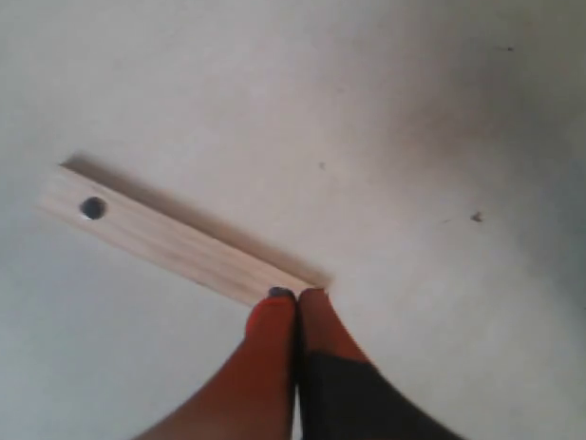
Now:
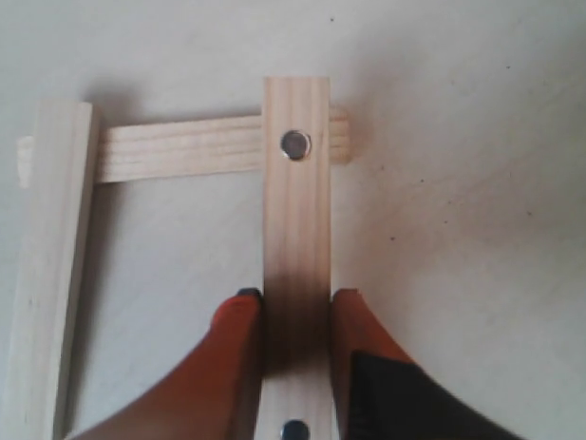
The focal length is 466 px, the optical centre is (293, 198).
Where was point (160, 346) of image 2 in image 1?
out of view
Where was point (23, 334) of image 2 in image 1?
out of view
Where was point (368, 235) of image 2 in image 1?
out of view
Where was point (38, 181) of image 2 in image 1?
out of view
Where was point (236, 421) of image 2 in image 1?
on the gripper
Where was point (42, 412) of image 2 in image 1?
out of view
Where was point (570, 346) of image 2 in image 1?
[176, 86]
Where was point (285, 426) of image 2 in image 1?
out of view
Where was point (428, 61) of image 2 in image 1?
out of view
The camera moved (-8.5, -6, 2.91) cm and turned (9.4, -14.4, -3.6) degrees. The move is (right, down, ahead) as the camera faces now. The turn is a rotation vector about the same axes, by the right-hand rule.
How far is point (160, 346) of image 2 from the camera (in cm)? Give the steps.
Same point in image 1: out of view, so can't triangulate
Depth ≈ 15.5 cm
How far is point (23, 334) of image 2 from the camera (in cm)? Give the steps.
Same point in image 1: out of view, so can't triangulate
Depth ≈ 15.2 cm
